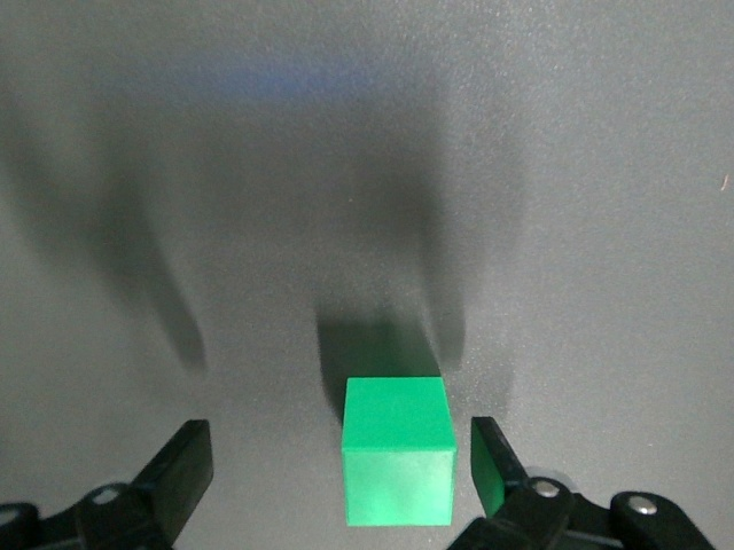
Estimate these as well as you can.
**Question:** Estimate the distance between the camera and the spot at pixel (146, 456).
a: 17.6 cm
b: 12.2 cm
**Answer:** a: 17.6 cm

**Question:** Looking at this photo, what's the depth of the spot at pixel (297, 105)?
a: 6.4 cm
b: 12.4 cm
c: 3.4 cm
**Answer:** b: 12.4 cm

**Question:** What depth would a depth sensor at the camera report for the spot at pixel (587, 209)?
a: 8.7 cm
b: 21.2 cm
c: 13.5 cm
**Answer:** c: 13.5 cm

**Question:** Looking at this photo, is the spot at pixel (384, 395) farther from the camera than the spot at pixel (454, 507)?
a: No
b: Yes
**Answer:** a: No

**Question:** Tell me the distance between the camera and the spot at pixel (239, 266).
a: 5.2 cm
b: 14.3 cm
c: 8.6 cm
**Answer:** b: 14.3 cm

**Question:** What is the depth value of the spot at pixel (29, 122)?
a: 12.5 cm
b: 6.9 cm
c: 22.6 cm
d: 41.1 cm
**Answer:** a: 12.5 cm

